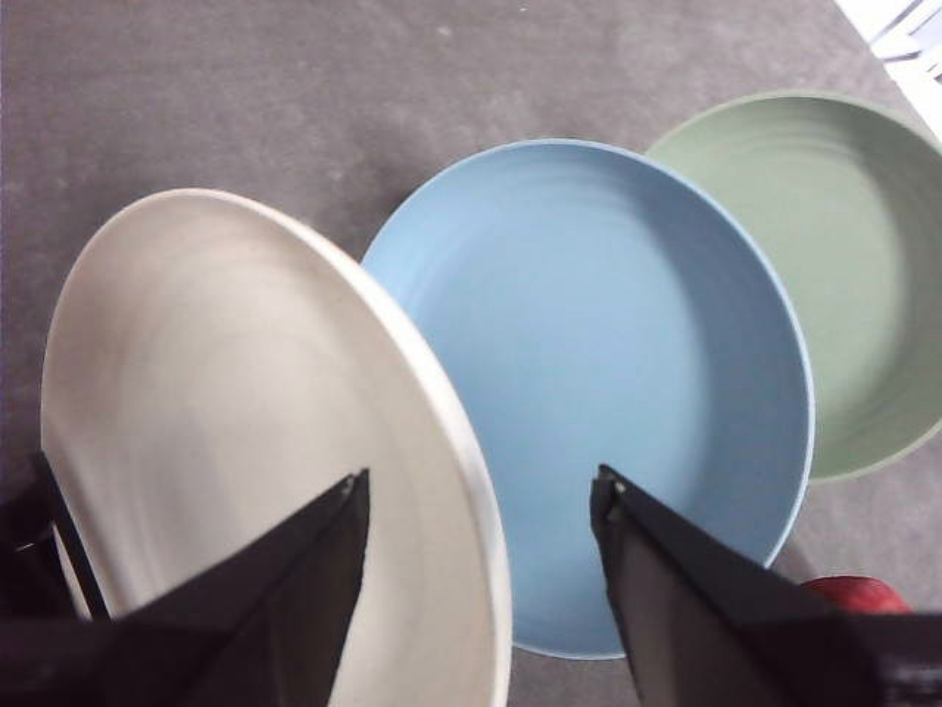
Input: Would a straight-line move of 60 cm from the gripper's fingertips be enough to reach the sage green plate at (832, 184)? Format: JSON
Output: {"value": true}
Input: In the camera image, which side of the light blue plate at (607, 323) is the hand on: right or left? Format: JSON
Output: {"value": "left"}
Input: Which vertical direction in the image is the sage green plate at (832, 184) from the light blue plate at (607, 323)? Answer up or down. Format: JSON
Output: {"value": "up"}
